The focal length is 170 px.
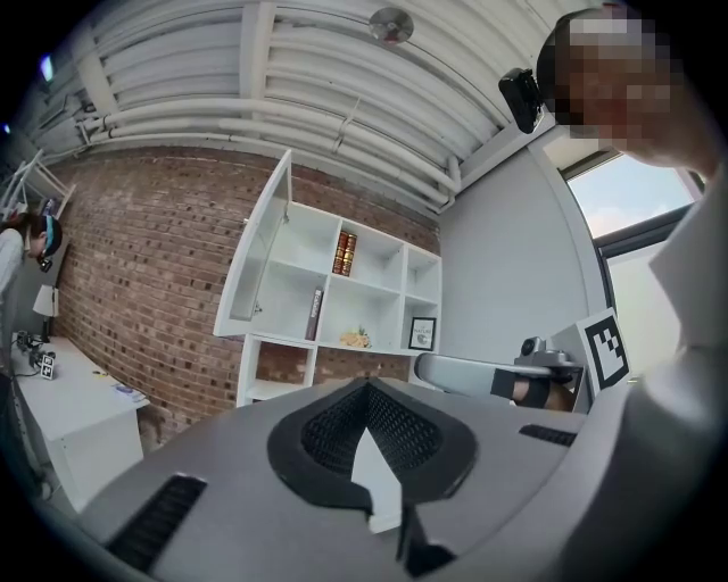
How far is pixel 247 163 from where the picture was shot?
1.013 m

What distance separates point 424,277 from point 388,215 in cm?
64.1

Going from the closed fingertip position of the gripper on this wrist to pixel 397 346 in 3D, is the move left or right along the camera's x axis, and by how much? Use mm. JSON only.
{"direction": "right", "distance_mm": 167}

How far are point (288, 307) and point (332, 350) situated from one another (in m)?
0.376

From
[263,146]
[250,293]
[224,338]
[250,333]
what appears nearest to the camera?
[250,293]

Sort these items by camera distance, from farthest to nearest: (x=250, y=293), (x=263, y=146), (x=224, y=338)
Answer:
(x=263, y=146) → (x=224, y=338) → (x=250, y=293)

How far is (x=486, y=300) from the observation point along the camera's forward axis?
1.054 meters

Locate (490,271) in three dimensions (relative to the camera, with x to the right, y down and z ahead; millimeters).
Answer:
(910, -144, 1060)

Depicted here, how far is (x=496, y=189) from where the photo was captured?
1.060m

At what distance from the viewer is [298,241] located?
38.50 inches

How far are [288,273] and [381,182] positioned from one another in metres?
1.060

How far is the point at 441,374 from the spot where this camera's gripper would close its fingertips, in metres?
0.057

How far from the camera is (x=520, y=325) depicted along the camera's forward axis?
0.808 m

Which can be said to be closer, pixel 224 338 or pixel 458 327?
pixel 224 338

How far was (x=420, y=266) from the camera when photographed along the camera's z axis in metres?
1.202

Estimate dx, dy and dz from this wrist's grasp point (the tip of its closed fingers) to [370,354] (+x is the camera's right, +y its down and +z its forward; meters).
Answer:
(0.036, 0.368, 0.995)

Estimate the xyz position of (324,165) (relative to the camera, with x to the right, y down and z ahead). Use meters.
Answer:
(-0.316, -1.026, 1.193)

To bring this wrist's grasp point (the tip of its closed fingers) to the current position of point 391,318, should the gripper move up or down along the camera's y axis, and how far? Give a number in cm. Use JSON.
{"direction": "down", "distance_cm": 10.1}

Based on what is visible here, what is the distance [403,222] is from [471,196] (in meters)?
0.694

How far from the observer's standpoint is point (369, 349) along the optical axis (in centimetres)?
78.0

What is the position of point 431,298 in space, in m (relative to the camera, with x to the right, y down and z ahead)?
(0.445, 0.047, 1.075)

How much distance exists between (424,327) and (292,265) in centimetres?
82.0

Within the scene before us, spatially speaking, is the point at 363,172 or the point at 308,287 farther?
the point at 363,172

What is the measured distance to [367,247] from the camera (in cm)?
107.0

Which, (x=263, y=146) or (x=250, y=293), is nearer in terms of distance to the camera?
(x=250, y=293)

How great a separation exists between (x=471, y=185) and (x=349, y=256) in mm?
1406

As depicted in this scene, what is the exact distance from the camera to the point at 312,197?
3.799 ft
